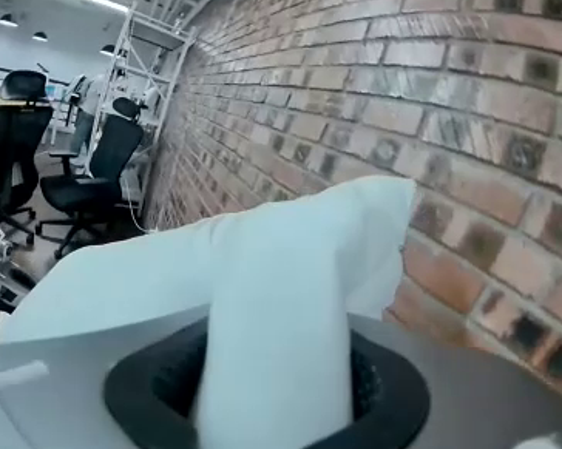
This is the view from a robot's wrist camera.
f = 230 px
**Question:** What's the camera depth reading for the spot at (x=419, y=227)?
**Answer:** 30.8 cm

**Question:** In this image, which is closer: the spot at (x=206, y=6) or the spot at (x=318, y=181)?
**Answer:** The spot at (x=318, y=181)

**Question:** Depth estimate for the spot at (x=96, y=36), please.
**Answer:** 296.8 cm

